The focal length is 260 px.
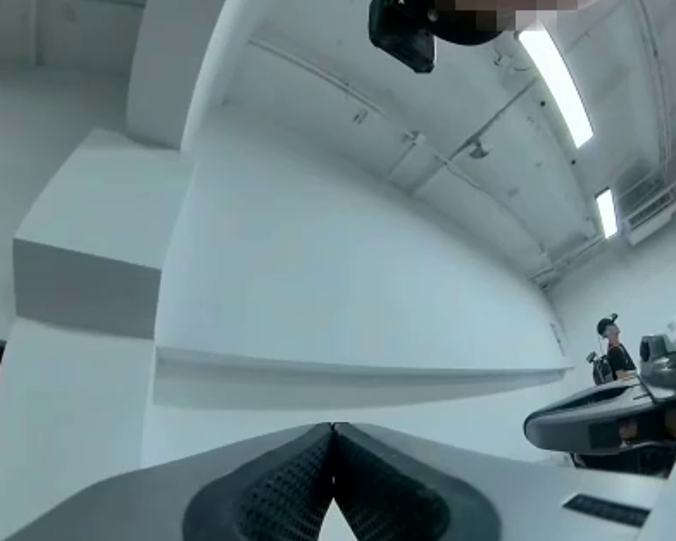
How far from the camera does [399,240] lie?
6.141ft

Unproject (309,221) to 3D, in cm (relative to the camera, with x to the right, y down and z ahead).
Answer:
(-15.0, -26.4, 137.7)

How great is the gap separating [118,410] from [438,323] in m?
1.617

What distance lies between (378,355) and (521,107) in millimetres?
2762

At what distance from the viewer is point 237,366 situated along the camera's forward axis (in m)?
0.850

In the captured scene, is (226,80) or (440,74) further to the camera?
(440,74)

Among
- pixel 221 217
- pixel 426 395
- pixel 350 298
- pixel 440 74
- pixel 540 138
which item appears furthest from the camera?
pixel 540 138

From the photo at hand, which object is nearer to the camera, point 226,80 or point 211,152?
point 211,152

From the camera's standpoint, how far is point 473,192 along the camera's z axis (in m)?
2.684

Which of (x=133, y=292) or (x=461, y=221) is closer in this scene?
(x=133, y=292)

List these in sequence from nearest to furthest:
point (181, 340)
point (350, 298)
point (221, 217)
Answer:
point (181, 340)
point (221, 217)
point (350, 298)

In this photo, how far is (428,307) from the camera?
1589mm

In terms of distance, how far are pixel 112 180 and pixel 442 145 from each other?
2564 millimetres

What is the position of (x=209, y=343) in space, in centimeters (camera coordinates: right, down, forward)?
(-39.8, 22.2, 73.0)

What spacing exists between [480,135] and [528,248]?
2521mm

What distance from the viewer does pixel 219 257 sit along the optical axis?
3.048ft

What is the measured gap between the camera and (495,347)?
1.900 meters

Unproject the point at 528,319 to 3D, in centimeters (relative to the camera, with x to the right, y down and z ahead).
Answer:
(251.0, 59.1, 295.7)

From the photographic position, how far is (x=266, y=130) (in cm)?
170.6

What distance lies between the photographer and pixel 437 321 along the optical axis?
156.3 cm

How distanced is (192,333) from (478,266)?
2.825m

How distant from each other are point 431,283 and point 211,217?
4.782 ft

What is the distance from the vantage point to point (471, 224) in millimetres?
3111
